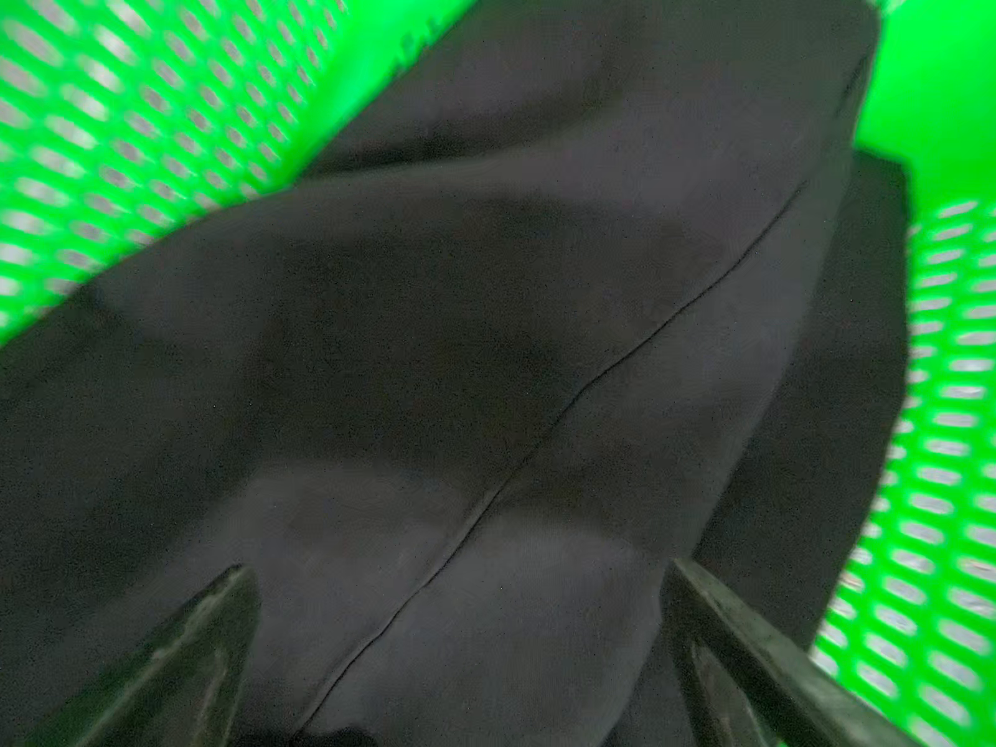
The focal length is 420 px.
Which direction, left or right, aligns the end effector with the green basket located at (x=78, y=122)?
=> Confirmed: left.
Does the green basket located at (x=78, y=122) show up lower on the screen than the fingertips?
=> No.
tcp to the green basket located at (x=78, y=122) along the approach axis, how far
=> 0.050 m in the pointing direction.
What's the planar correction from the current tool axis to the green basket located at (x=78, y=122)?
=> Move the gripper 0.091 m to the left and 0.090 m up.
